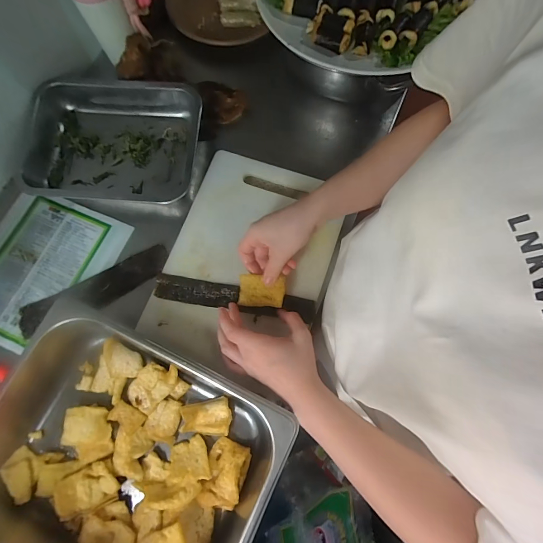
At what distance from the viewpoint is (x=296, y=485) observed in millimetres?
755

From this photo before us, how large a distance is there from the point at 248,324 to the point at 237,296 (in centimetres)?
4.0

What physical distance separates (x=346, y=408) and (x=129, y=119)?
1.727ft

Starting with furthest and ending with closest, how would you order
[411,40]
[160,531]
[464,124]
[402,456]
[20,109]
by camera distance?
[20,109]
[411,40]
[160,531]
[402,456]
[464,124]

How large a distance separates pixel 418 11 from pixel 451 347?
1.547 ft

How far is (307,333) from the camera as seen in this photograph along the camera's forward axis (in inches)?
14.74

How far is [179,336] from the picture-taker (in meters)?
0.422

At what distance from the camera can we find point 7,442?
38.7cm

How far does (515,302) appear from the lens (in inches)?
6.73

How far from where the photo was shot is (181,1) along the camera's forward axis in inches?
22.52

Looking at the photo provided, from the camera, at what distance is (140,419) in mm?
403

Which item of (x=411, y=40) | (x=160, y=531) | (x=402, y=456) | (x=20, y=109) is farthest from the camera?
(x=20, y=109)

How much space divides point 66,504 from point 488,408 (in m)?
0.446

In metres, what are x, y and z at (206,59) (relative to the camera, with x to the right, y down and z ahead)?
(-0.113, -0.369, 0.561)

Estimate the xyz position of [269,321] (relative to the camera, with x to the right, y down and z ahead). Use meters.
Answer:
(-0.002, 0.066, 0.427)

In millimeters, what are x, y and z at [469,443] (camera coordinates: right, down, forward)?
(107, 92, 173)

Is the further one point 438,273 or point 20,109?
point 20,109

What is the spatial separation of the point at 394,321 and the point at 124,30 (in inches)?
21.46

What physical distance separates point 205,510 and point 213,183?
1.374ft

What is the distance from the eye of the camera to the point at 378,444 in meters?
0.314

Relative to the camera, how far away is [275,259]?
1.268ft

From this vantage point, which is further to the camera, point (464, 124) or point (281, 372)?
point (281, 372)

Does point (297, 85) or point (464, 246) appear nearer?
point (464, 246)
